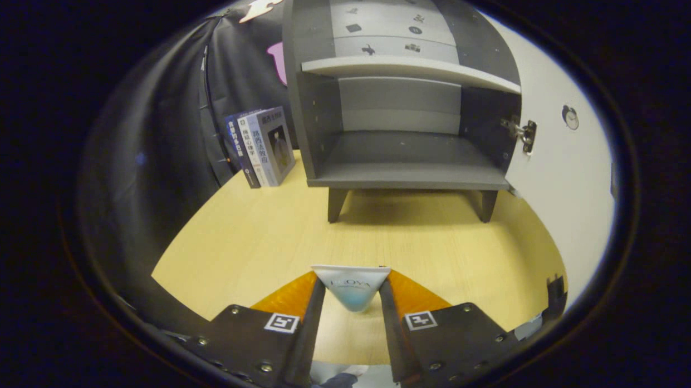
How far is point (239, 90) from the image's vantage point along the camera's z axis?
553 mm

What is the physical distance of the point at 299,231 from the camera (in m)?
0.366

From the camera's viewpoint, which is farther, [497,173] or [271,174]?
[271,174]

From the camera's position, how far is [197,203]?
2.342 feet

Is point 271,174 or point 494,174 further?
point 271,174

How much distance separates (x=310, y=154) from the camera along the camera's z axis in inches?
10.91

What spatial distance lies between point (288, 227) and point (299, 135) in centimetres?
22.8

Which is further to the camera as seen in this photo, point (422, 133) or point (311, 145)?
point (422, 133)

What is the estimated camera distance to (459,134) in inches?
17.47

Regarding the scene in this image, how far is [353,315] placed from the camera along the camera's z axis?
0.199 m

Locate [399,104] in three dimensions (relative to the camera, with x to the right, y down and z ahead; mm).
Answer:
(145, -285, 433)

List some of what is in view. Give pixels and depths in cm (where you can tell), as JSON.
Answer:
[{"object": "light wooden table", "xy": [254, 238], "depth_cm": 35.8}, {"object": "small grey cabinet", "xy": [403, 133], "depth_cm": 45.8}, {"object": "pale shelf", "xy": [410, 69], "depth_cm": 20.2}, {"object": "metal hinge", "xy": [523, 133]}]

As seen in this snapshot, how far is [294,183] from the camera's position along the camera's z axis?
54.1 centimetres

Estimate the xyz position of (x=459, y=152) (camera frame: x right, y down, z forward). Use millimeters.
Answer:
(248, -108, 335)

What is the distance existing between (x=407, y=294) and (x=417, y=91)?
519 mm

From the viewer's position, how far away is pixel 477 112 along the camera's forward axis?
313 millimetres

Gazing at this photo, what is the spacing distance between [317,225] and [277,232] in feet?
0.296

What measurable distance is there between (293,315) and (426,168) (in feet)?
0.980
